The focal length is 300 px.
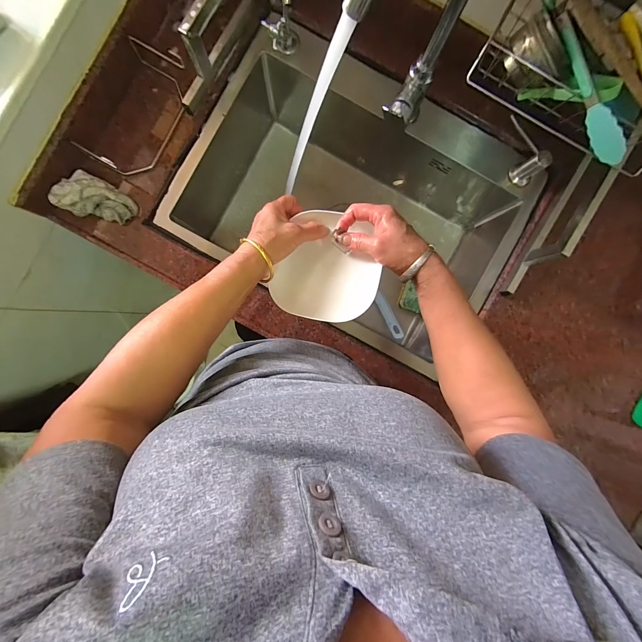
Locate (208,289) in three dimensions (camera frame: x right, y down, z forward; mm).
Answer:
(-122, -34, 320)

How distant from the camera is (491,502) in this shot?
0.189 metres

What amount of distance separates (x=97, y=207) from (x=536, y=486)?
680mm

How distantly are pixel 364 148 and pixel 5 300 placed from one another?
76.2cm

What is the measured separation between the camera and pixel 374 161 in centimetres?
68.8

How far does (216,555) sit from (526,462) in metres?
0.264

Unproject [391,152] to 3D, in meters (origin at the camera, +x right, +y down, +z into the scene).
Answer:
(0.153, -0.371, 0.663)

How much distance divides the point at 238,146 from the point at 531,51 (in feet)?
1.792

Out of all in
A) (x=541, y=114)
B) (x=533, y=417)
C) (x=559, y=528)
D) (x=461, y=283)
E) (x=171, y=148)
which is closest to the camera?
(x=559, y=528)

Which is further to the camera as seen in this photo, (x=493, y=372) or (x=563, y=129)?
(x=563, y=129)

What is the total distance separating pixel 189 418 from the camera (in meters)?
0.213

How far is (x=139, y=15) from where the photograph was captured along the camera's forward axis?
0.471 metres

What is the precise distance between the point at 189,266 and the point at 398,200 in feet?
1.593

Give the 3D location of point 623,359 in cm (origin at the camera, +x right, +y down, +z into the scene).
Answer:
(55.8, 6.9, 57.6)

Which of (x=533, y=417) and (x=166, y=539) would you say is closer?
(x=166, y=539)

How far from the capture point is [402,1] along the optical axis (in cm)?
50.0

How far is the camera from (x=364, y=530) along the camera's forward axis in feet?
0.558

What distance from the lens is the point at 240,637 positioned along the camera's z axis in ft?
0.412

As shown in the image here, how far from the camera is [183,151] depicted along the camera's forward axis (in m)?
0.533

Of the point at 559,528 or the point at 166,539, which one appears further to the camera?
the point at 559,528

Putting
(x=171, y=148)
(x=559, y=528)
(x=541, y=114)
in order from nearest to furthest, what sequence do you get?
(x=559, y=528) < (x=541, y=114) < (x=171, y=148)

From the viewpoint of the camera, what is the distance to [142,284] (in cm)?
85.9

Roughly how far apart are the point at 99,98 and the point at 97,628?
2.208ft
